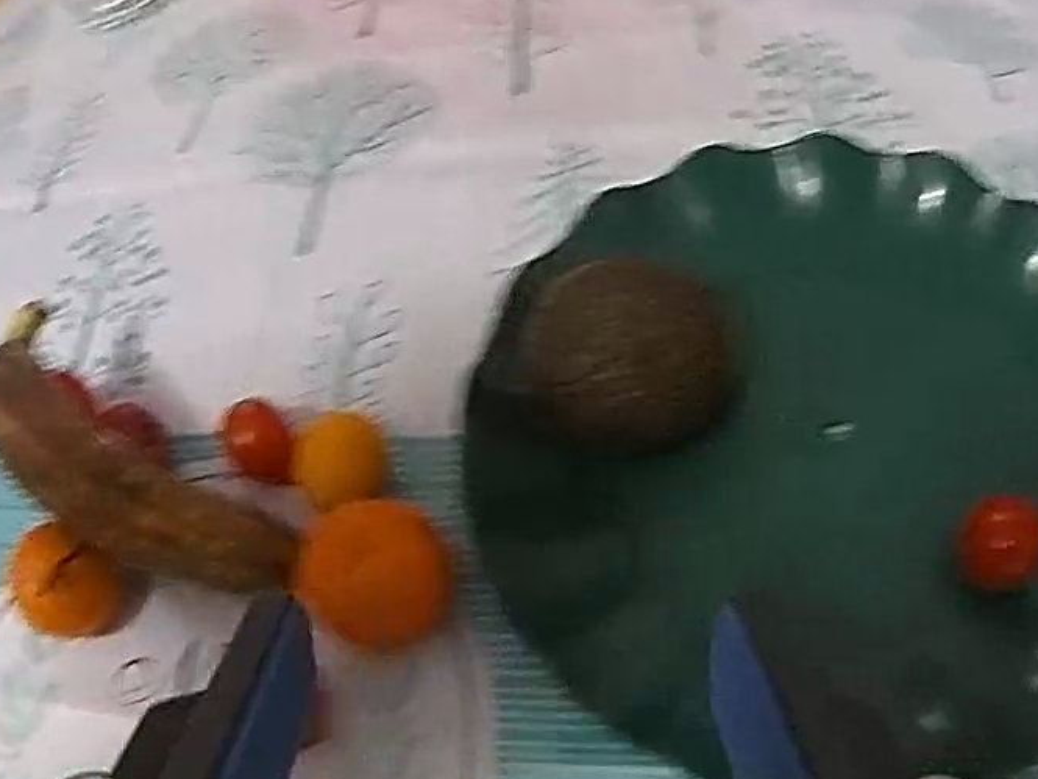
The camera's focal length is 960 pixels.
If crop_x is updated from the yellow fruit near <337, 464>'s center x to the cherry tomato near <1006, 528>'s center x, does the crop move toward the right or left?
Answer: Right.
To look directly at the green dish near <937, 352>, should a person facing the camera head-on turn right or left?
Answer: Left.
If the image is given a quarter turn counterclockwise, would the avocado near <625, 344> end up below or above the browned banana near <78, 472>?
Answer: Above.
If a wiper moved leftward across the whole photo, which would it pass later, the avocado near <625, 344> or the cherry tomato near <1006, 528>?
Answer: The avocado.
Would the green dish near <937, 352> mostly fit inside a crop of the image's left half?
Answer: No.
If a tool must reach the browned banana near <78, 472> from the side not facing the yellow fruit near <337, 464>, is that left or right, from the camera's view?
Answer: Left.
